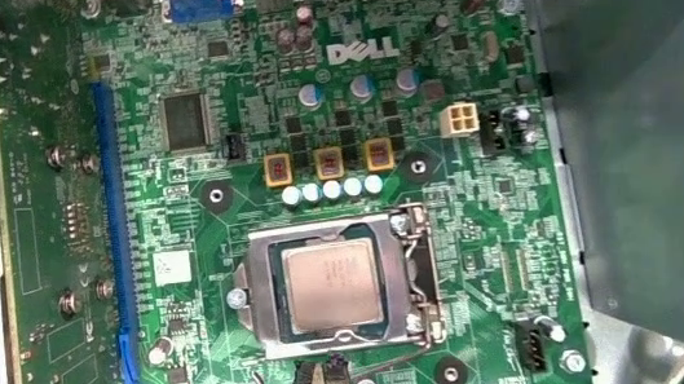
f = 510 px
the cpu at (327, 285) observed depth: 180 mm.
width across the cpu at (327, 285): 32 mm.
